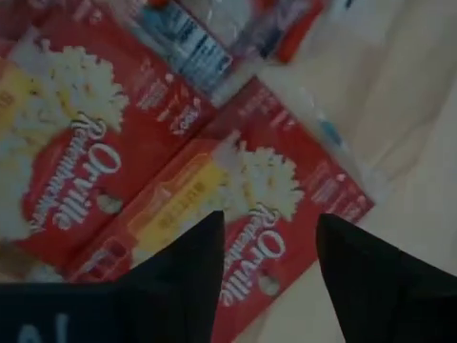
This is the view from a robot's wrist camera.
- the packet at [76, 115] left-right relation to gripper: left
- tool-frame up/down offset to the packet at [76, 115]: up by 0.03 m
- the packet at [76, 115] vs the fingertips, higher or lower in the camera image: higher
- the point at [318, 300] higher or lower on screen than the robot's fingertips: lower
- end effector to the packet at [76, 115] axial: 0.08 m
